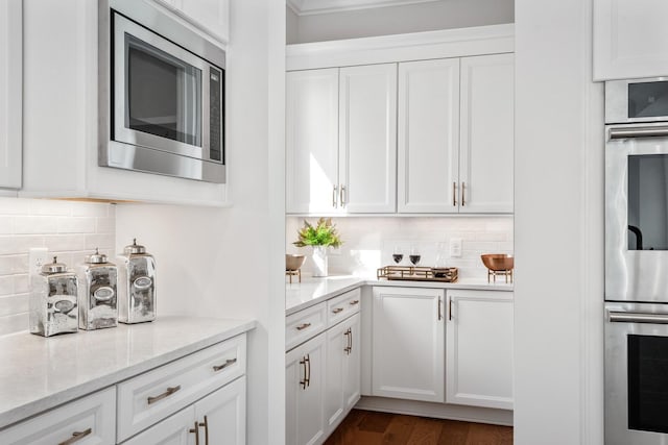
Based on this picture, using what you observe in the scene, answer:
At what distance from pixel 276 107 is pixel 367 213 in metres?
1.77

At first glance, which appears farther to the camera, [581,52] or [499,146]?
[499,146]

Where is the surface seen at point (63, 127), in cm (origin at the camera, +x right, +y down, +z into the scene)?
(-71, -25, 145)

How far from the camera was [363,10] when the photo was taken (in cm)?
427

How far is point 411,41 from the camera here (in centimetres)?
364

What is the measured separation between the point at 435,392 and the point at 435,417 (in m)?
0.23

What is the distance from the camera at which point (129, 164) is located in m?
1.58

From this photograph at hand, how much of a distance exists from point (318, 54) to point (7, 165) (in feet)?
9.08

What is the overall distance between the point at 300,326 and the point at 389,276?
48.1 inches

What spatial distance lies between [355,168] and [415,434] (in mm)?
1749

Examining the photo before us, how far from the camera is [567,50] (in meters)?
2.13

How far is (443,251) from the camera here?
4000 millimetres

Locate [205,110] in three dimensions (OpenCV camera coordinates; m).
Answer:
(-0.45, -0.39, 1.95)

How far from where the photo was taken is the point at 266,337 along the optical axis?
2.04m

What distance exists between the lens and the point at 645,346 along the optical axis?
6.67 ft

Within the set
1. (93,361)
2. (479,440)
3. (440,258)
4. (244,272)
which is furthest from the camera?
(440,258)

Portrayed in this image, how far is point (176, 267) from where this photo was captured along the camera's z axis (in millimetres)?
2135

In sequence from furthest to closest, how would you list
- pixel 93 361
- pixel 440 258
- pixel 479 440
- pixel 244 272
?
pixel 440 258 > pixel 479 440 > pixel 244 272 > pixel 93 361

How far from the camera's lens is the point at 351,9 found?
4301mm

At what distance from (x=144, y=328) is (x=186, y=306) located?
28cm

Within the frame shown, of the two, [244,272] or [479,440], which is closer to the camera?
[244,272]

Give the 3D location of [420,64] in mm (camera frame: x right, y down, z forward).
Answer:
(566, -1044, 3648)

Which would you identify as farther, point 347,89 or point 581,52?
point 347,89
